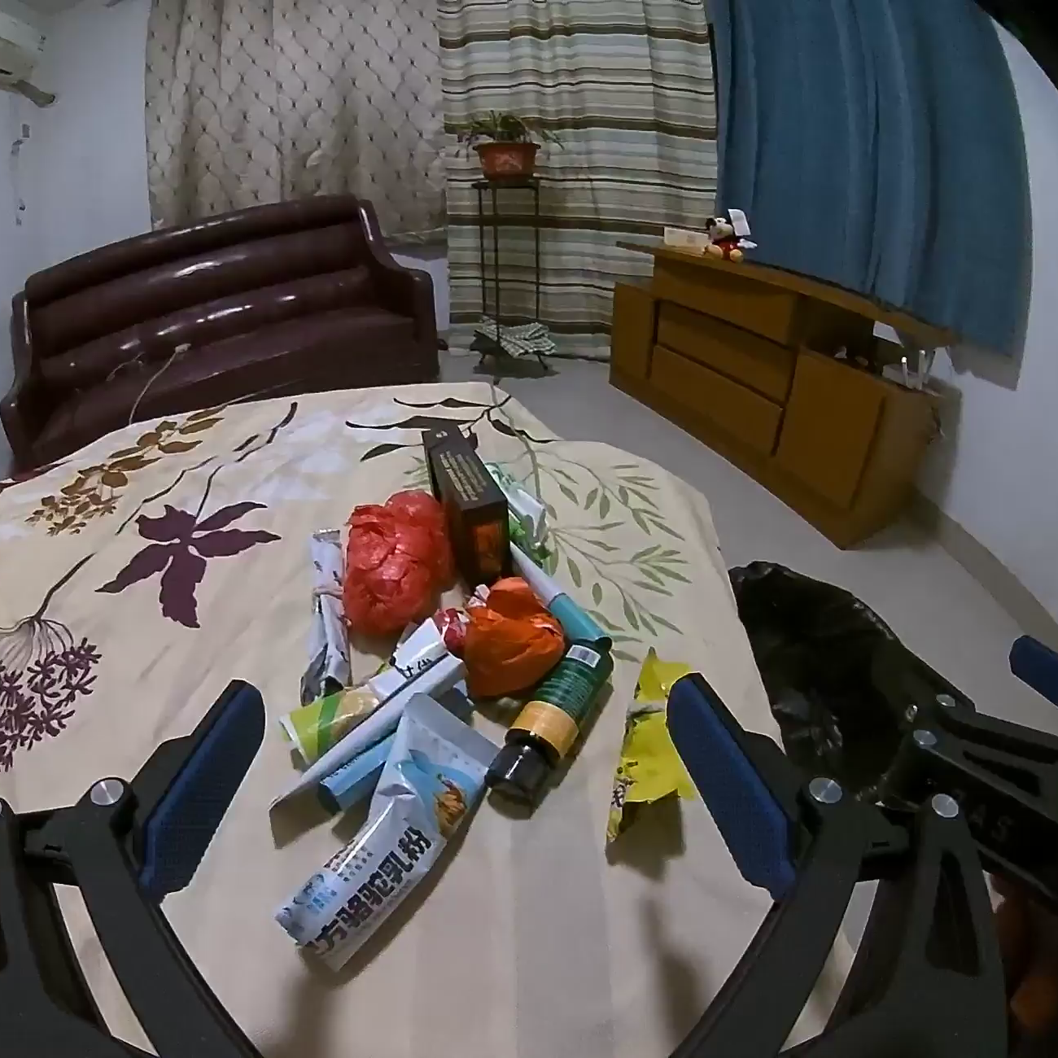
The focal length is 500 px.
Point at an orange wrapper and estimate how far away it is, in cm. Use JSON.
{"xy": [510, 636], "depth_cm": 18.2}
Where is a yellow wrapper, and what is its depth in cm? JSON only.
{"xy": [649, 749], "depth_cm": 15.4}
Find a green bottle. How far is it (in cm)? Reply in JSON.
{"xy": [555, 717], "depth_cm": 16.8}
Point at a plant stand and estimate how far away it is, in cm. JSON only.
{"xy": [507, 183], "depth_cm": 176.0}
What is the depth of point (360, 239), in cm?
213.3
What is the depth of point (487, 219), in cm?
201.6
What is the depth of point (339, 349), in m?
1.836
